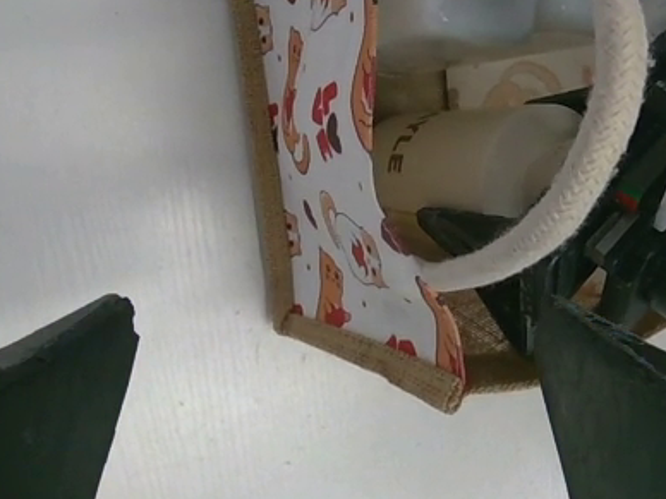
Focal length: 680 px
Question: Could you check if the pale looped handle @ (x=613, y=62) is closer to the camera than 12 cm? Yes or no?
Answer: no

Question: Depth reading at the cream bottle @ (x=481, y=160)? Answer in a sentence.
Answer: It's roughly 26.7 cm from the lens.

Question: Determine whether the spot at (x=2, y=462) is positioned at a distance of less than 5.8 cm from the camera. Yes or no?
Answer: no

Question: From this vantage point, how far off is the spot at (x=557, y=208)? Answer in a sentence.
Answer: It's roughly 17.0 cm from the lens.

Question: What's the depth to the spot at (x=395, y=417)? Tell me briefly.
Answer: Maybe 41.9 cm.

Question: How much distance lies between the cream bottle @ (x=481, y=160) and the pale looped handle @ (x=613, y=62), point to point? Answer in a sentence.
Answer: That's roughly 11.6 cm.

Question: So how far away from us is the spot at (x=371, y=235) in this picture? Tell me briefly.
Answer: 24.5 cm.

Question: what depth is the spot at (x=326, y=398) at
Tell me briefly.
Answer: Roughly 39.6 cm.

